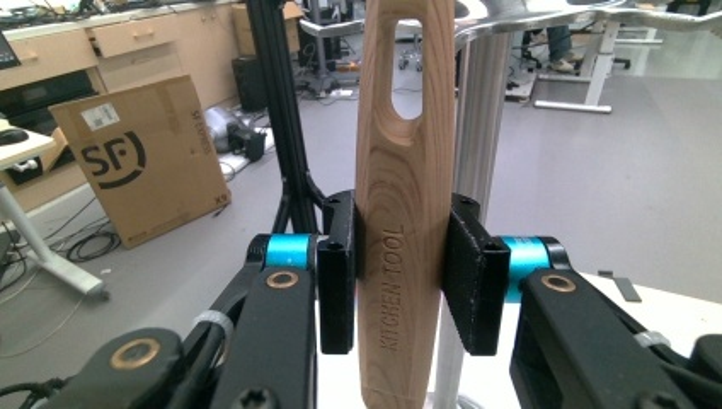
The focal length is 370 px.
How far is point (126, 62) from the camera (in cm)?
217.4
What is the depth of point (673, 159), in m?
2.03
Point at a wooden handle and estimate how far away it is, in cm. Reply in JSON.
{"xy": [404, 149], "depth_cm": 8.5}
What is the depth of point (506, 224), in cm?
163.6
